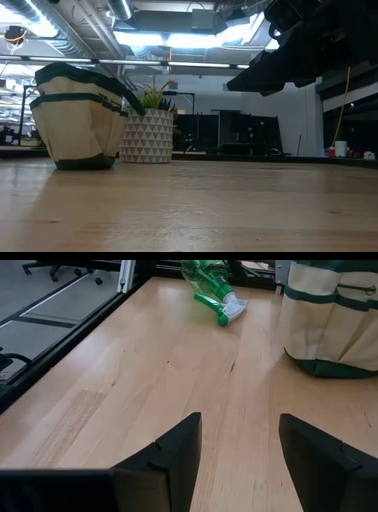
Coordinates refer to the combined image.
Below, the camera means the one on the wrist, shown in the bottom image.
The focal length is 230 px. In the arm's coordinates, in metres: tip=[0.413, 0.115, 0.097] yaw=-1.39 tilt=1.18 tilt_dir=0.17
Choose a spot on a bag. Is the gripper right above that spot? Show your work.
Bag: pixel (356, 323)
Where the gripper would land: (230, 506)
Gap right in the image ~ 0.140 m
Gap up in the image ~ 0.165 m
Image right, in the arm's axes = (cos(yaw), sin(yaw)) = (cos(-1.39), sin(-1.39)) = (0.180, -0.984)
Image up, in the arm's axes = (-sin(yaw), cos(yaw)) = (0.984, 0.180)
Move = gap right * image right + gap up * image up = 0.140 * (0.180, -0.984) + 0.165 * (0.984, 0.180) = (0.188, -0.108) m
Goal = tip + move = (0.413, 0.115) + (0.188, -0.108) = (0.601, 0.007) m
Distance to move = sqrt(0.188**2 + (-0.108)**2) = 0.217 m
Lined up (within 0.02 m)? 0.217 >= 0.02, so no
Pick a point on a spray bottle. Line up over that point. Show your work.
Spray bottle: pixel (209, 284)
Where the gripper would land: (230, 506)
Gap right in the image ~ -0.034 m
Gap up in the image ~ 0.378 m
Image right, in the arm's axes = (cos(yaw), sin(yaw)) = (cos(-1.39), sin(-1.39)) = (0.180, -0.984)
Image up, in the arm's axes = (-sin(yaw), cos(yaw)) = (0.984, 0.180)
Move = gap right * image right + gap up * image up = -0.034 * (0.180, -0.984) + 0.378 * (0.984, 0.180) = (0.366, 0.101) m
Goal = tip + move = (0.413, 0.115) + (0.366, 0.101) = (0.779, 0.216) m
Distance to move = sqrt(0.366**2 + 0.101**2) = 0.380 m
Lined up already (within 0.02 m)? 0.380 >= 0.02, so no
